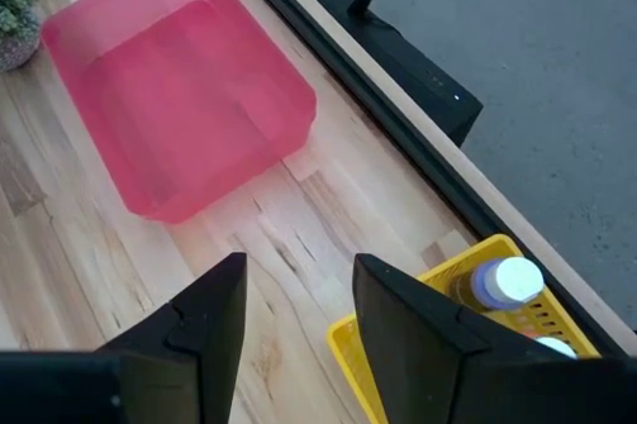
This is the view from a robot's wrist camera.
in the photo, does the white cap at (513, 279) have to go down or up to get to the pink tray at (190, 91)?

up

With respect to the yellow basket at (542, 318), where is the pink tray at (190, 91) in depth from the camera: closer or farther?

farther

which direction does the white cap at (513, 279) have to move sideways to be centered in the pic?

left

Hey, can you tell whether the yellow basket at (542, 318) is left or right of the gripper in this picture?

right

